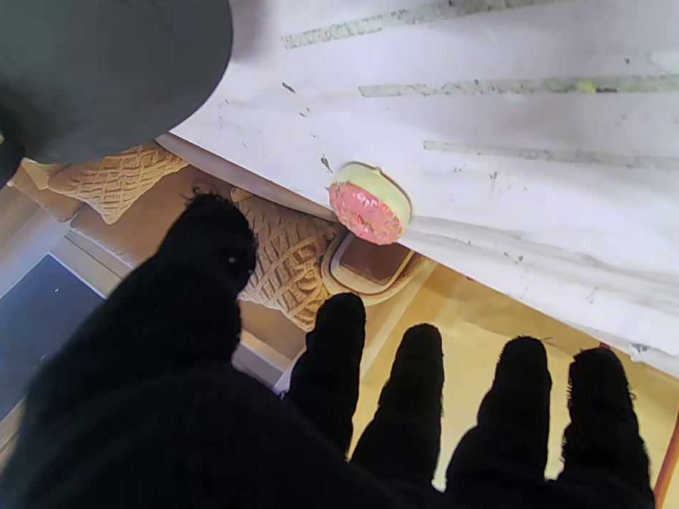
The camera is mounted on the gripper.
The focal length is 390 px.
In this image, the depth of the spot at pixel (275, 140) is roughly 412 millimetres.
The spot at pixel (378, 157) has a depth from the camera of 321 millimetres.
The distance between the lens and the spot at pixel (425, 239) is 413 millimetres.
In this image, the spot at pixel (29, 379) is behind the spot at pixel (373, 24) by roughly 404 millimetres.
